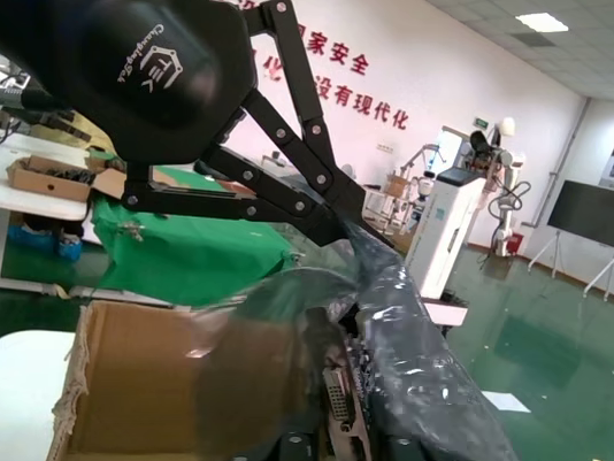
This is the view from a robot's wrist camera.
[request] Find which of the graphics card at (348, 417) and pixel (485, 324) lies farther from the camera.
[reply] pixel (485, 324)
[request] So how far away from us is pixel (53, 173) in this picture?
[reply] 1.38 m
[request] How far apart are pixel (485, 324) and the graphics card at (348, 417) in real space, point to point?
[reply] 4.03 m
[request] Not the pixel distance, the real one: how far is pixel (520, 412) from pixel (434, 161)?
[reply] 4.72 m
